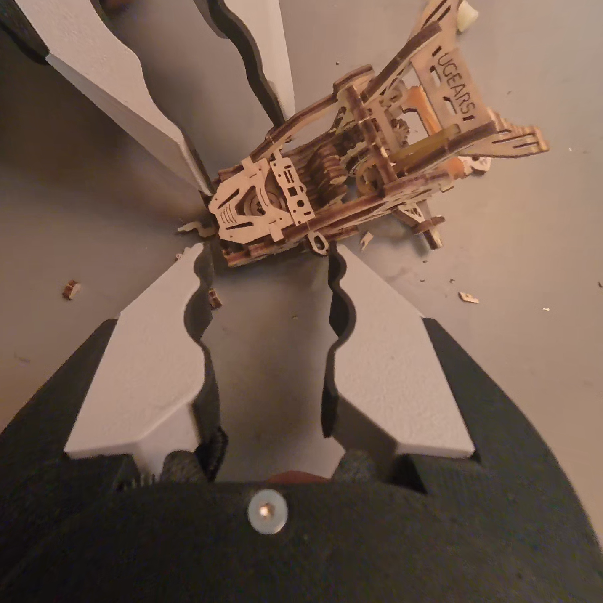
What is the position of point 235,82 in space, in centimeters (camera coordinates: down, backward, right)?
(-11.5, -16.5, -3.6)

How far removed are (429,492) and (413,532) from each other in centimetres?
1.0

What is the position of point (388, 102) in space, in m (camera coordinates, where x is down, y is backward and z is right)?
(-0.070, -0.117, 0.029)

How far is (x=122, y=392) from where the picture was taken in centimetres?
6.9

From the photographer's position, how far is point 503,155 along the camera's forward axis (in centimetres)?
10.7

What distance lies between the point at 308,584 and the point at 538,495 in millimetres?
41

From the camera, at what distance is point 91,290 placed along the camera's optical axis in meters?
0.146

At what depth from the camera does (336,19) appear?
17.6 centimetres

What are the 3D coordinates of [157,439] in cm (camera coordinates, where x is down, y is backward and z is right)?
(2.5, -6.3, -2.8)

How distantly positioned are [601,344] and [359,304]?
0.139m

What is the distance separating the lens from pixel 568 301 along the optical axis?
0.171 m

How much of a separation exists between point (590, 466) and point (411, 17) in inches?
9.24

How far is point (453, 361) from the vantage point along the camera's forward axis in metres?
0.084

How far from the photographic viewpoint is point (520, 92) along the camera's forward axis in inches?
7.17

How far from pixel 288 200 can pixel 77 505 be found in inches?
4.25

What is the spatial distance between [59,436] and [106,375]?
0.048ft

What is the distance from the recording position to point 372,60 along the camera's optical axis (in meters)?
0.176

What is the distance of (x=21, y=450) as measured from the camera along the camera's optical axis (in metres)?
0.058
